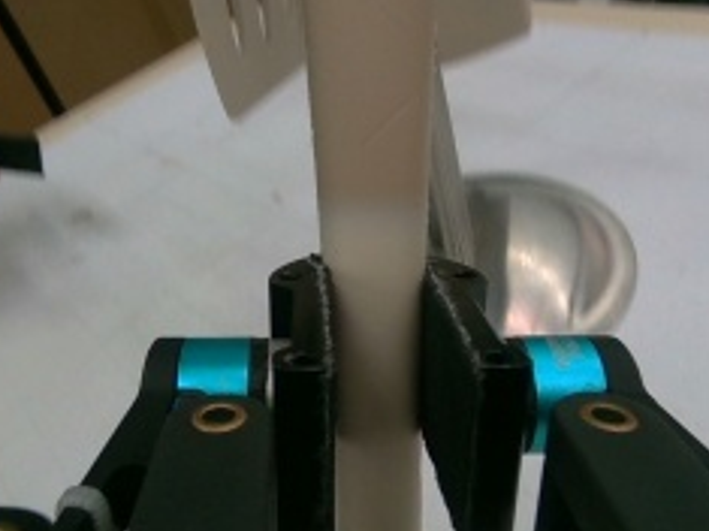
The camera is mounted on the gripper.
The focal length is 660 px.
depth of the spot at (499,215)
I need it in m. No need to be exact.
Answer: 0.32 meters
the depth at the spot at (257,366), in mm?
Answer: 82 millimeters
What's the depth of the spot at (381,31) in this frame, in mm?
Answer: 81 millimeters
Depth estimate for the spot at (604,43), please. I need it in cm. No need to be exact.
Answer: 44 centimeters
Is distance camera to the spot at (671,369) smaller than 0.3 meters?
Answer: yes
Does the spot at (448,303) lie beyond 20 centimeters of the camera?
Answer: no
